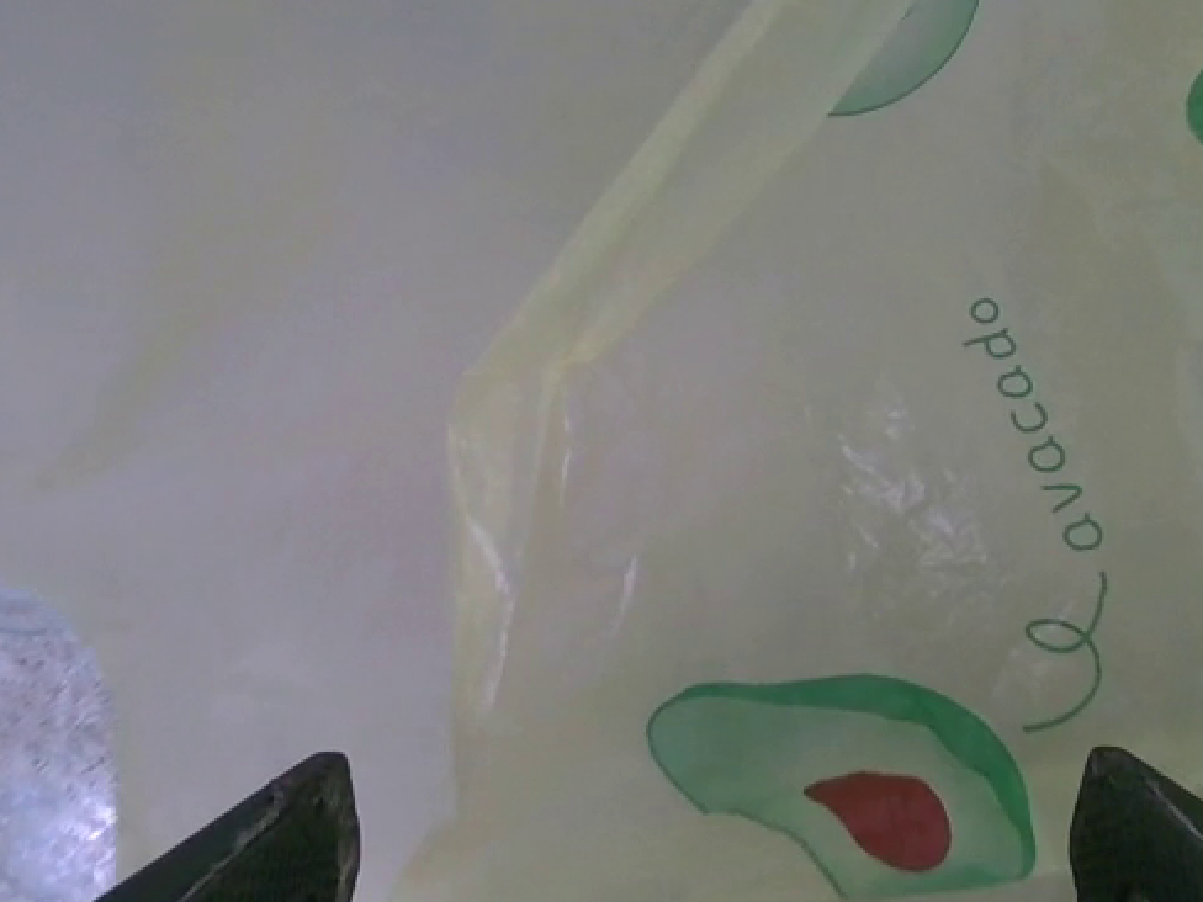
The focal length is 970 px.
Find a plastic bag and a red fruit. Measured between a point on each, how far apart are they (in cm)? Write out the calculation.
Plastic bag: at (992, 415), depth ≈ 15.3 cm
Red fruit: at (893, 814), depth ≈ 14.3 cm
Gap across the image ≈ 6.2 cm
Depth gap = 15.3 − 14.3 = 1.0 cm
Distance = √(gap across the image² + depth gap²) = √(6.2² + 1.0²) = 6.3 cm
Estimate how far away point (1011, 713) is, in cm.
14.3
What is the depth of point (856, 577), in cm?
15.0
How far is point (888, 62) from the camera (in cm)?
17.0
